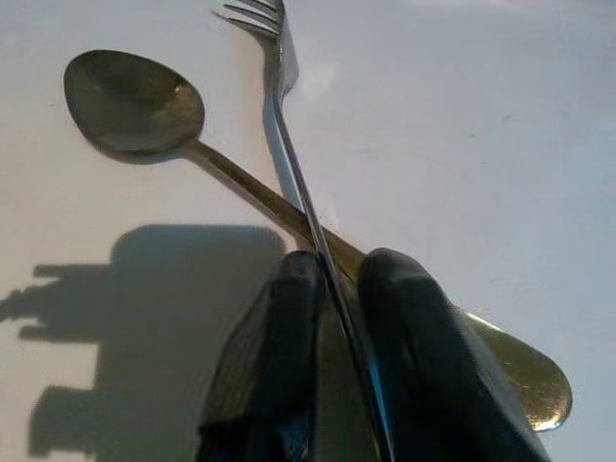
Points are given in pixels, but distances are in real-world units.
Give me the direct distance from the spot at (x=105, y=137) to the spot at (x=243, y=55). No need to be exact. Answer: 6 cm
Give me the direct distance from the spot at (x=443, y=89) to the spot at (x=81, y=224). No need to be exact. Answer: 14 cm
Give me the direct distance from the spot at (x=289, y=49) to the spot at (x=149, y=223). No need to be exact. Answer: 9 cm
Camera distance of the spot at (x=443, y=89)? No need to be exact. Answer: 15 cm
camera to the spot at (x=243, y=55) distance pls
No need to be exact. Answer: 16 cm
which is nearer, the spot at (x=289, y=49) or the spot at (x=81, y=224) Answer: the spot at (x=81, y=224)
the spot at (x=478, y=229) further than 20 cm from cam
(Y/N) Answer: N
